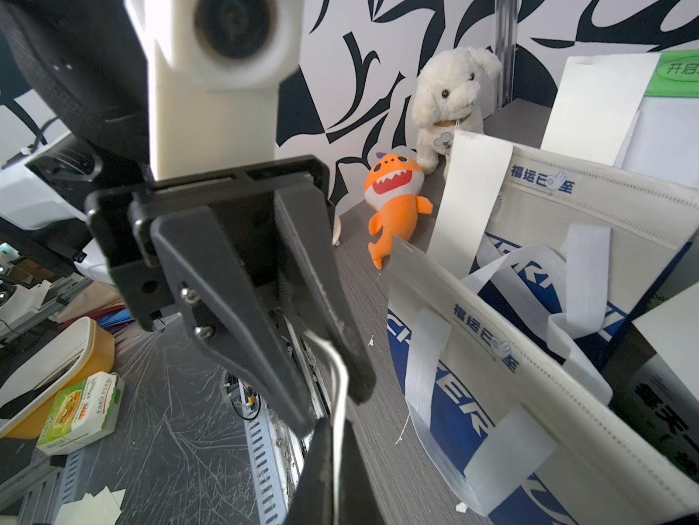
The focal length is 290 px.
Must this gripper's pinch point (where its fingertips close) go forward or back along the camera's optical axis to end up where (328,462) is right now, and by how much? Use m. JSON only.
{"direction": "back", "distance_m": 0.022}

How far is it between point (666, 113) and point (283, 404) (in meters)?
0.399

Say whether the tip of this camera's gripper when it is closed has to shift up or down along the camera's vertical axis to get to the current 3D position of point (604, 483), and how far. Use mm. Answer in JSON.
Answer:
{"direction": "down", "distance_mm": 45}

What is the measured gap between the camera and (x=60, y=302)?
0.907 m

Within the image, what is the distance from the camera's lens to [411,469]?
0.366 meters

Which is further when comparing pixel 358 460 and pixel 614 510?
pixel 614 510

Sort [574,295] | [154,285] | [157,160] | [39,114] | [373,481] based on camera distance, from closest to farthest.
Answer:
[157,160] → [154,285] → [574,295] → [373,481] → [39,114]

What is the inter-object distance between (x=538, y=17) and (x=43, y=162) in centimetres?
85.5

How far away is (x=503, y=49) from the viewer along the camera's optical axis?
70.7 cm

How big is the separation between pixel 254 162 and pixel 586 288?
256 millimetres

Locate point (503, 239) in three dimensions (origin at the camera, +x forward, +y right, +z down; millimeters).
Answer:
(307, 159, -22)

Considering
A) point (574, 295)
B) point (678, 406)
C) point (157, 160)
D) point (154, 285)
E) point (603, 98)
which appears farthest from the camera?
point (603, 98)

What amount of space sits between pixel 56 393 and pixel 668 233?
915mm

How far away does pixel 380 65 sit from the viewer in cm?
63.4

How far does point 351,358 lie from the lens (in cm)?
9.8

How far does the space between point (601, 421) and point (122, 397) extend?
2.500 ft

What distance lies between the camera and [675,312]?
0.216 meters

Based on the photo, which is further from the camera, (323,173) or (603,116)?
(603,116)

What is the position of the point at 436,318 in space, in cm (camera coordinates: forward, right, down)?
(22.2, 6.5, 3.9)

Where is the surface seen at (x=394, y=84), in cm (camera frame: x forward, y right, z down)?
(66.9, 10.0, -37.5)

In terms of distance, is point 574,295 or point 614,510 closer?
point 614,510

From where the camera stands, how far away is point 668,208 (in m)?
0.195

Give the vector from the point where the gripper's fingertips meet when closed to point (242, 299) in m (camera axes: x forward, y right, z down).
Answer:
(0.003, -0.034, -0.040)

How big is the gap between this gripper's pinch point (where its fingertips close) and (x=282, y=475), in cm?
39.9

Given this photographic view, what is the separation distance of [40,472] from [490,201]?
2.803 ft

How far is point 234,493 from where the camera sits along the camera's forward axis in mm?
413

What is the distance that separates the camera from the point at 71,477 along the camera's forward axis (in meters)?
0.519
